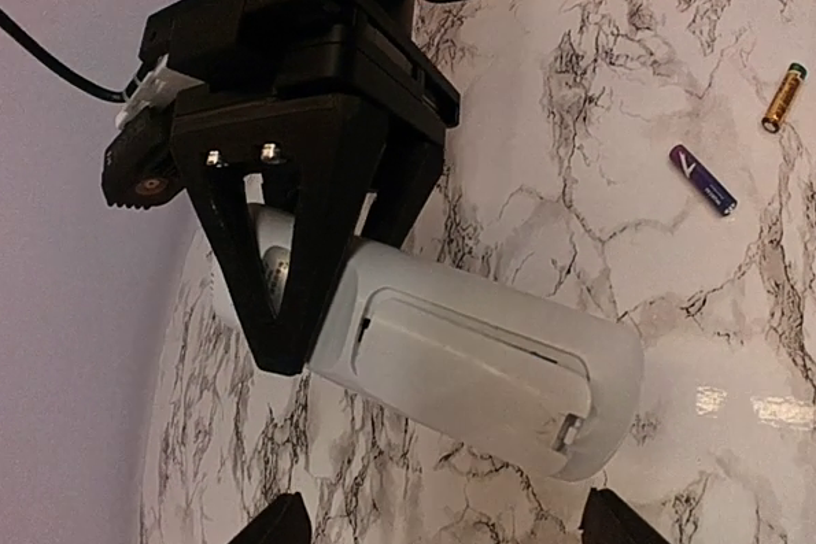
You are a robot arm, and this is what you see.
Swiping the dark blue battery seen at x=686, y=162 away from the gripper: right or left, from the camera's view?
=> right
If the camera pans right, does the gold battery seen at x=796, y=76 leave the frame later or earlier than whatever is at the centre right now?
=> later
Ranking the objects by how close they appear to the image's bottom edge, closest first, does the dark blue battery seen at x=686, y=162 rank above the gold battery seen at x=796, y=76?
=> yes
